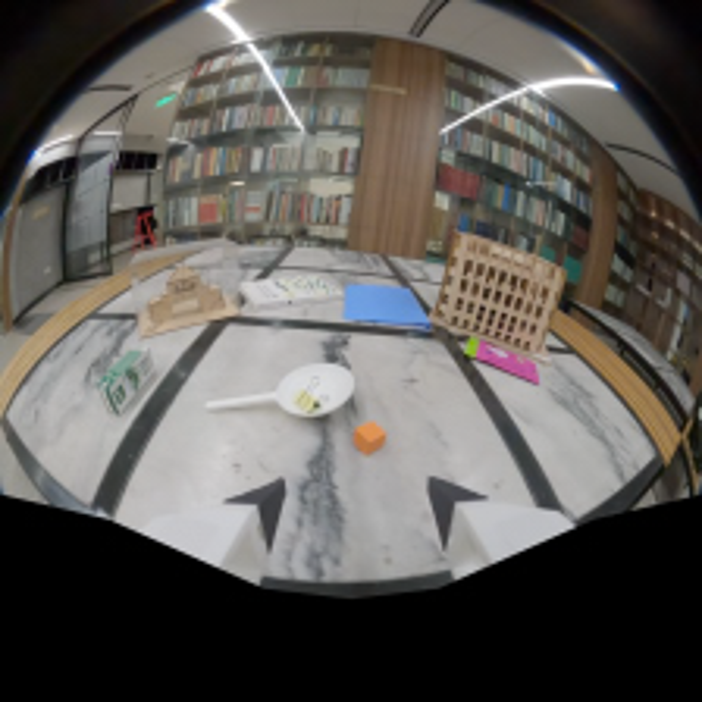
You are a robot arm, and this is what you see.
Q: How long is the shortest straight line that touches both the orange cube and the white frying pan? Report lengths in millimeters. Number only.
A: 44
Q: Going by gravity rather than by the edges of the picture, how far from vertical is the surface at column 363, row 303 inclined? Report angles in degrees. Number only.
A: 87
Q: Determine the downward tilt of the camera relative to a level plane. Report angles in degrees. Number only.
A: 29
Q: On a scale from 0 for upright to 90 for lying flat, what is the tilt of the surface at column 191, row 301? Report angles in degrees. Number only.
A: 5
